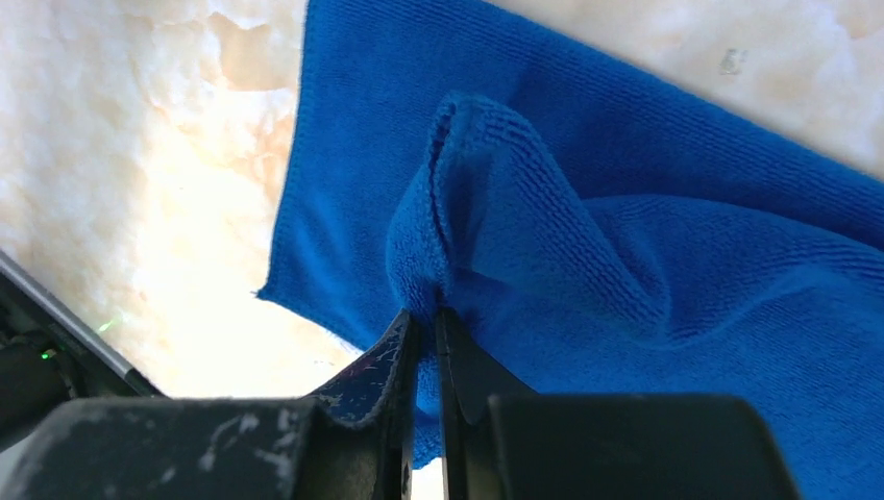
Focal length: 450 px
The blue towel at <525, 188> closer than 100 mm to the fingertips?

yes

